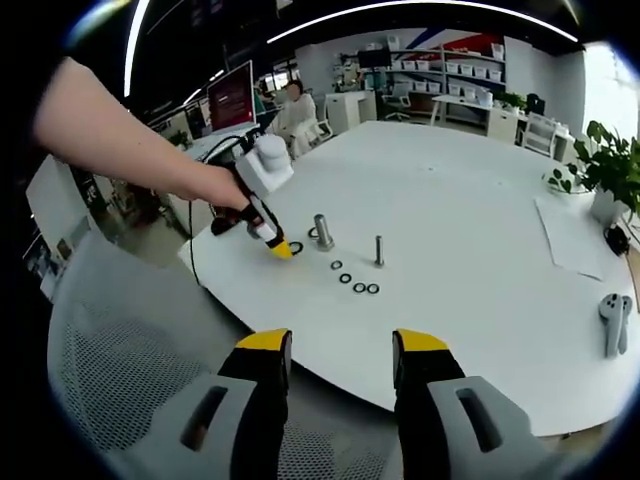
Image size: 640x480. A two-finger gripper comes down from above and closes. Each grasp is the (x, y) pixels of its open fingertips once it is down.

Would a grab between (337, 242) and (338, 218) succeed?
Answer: No

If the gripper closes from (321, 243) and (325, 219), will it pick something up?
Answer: Yes

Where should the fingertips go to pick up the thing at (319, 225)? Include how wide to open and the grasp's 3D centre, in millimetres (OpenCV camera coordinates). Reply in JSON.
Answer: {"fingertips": [[309, 226], [337, 235]], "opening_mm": 62, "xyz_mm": [-18, -14, 370]}

